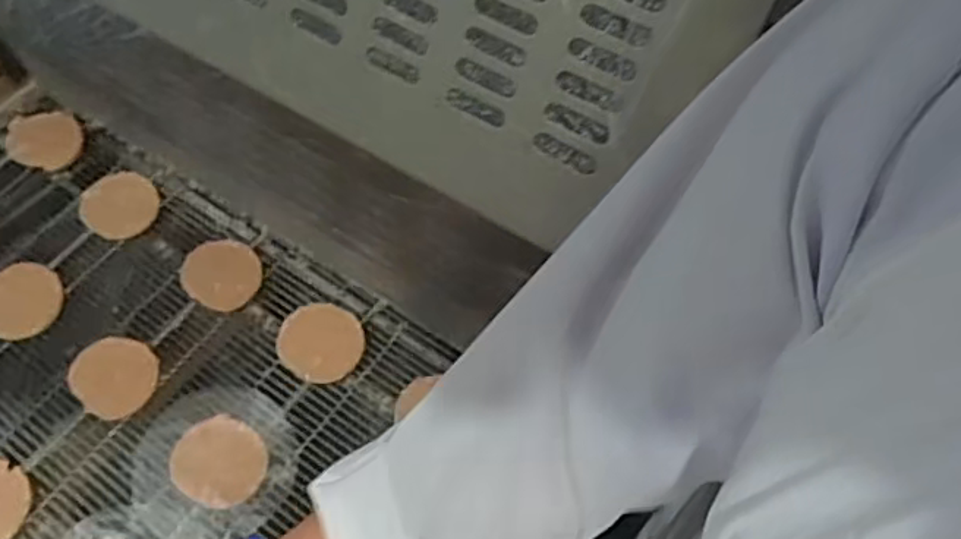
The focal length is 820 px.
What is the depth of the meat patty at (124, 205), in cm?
73.7
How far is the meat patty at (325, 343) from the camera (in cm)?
67.3
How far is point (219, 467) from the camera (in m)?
0.608
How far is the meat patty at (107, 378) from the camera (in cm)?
65.7
